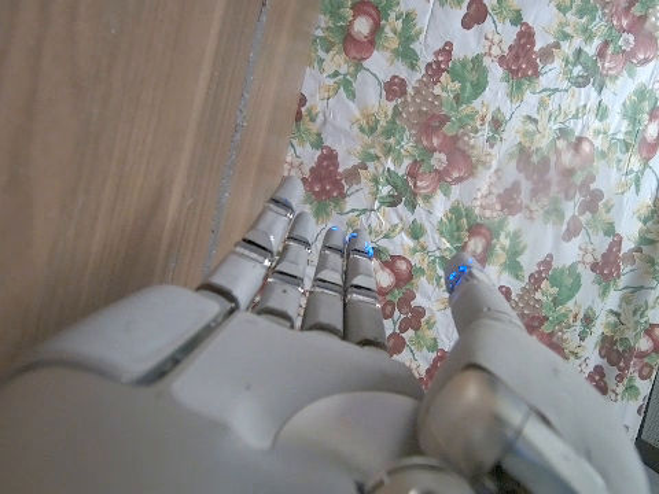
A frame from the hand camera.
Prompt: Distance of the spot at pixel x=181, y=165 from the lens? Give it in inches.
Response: 8.5 inches

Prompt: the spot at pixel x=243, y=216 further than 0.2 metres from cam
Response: yep

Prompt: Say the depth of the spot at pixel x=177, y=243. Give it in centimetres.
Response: 23.6 centimetres

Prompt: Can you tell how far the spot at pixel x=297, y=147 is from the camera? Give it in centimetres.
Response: 55.9 centimetres

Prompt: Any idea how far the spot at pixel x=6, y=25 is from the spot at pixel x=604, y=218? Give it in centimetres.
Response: 79.2 centimetres

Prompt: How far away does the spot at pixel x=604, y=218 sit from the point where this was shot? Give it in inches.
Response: 22.0 inches

